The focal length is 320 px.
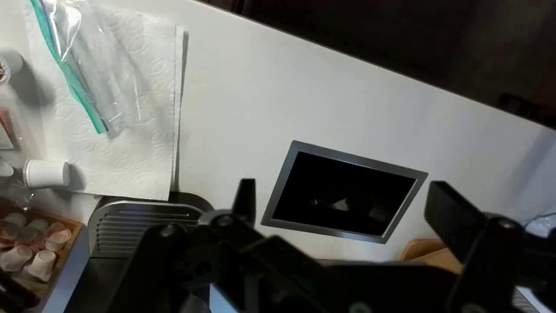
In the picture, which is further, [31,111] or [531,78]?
[531,78]

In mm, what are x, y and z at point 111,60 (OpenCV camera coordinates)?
(-226, -130, 428)

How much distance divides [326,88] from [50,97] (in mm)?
394

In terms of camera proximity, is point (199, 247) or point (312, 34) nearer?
point (199, 247)

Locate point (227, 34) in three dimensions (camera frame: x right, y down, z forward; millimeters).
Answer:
(-72, -169, 436)

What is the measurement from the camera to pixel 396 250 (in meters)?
0.71

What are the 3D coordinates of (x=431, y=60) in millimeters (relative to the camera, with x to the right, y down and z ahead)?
(642, -412, 1352)

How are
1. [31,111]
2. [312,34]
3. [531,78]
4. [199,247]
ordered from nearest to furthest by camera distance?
[199,247] → [31,111] → [312,34] → [531,78]

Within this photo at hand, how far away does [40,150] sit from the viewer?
0.47 metres

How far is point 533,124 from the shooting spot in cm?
59.5

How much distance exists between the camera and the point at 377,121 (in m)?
0.54

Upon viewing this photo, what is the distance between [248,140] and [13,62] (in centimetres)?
32.0

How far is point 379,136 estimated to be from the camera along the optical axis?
1.825ft

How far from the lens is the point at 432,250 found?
0.72 metres

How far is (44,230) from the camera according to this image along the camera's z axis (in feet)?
1.68

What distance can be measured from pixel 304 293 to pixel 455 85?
1599mm

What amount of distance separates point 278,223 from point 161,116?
295mm

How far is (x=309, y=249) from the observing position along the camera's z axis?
668mm

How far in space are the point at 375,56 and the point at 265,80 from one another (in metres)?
0.97

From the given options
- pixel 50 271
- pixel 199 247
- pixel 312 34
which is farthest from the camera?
pixel 312 34

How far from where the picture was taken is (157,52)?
17.04 inches

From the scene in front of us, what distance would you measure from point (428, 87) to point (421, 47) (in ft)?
3.05

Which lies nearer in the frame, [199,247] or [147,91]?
[199,247]
